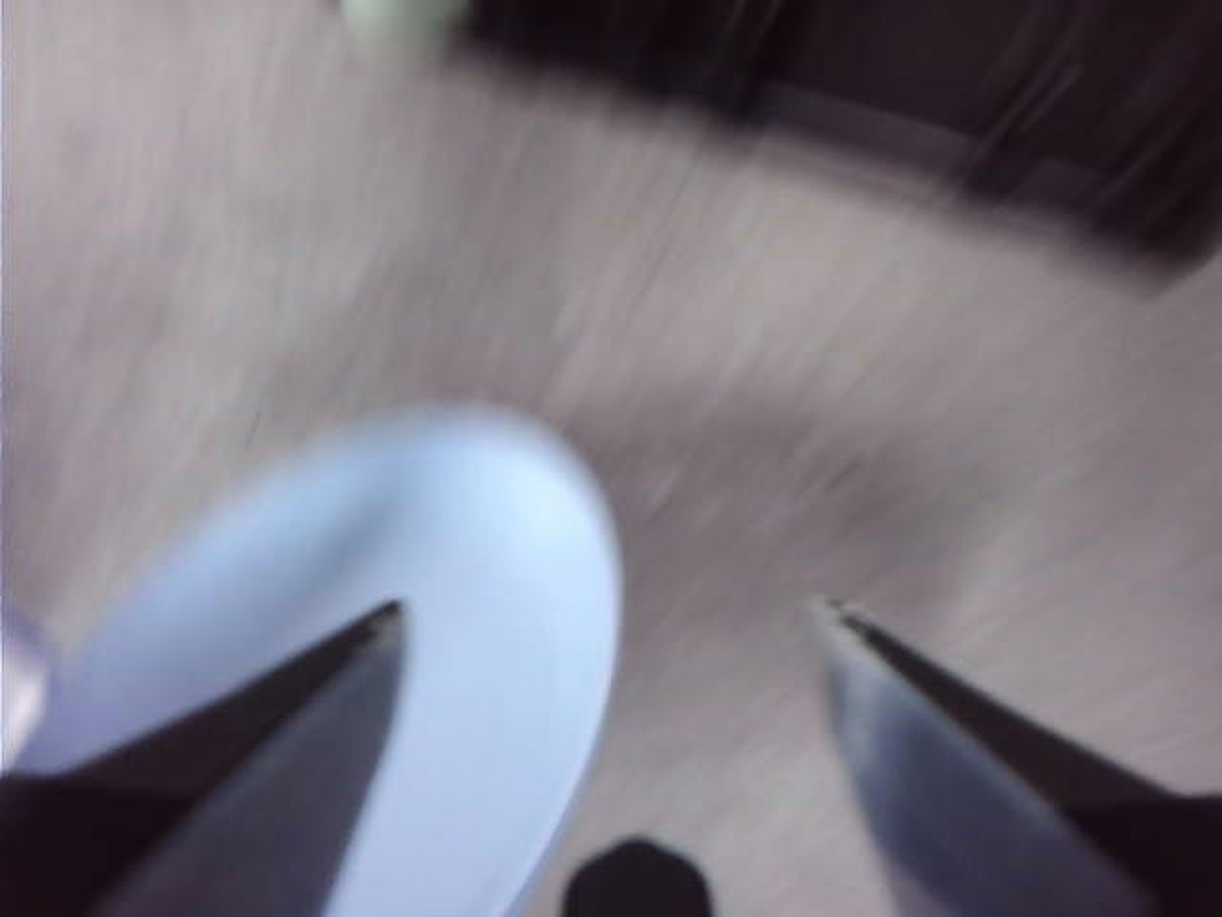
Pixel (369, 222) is 0 mm above the floor.
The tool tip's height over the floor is 228 mm.
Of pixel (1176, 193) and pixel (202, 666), pixel (202, 666) is higher.
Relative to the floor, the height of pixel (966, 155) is 21 mm.
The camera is 357 mm above the floor.
